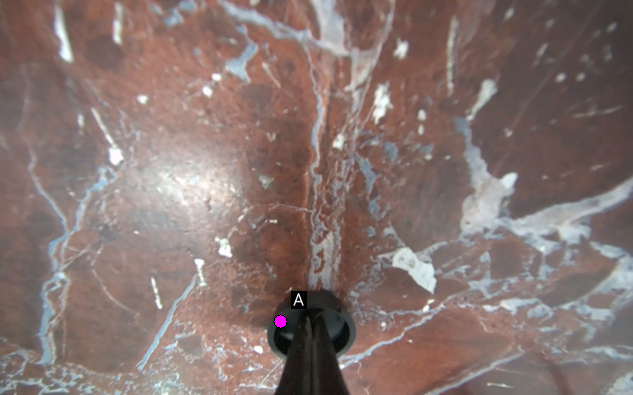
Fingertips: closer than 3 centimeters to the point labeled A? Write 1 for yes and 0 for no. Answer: 1
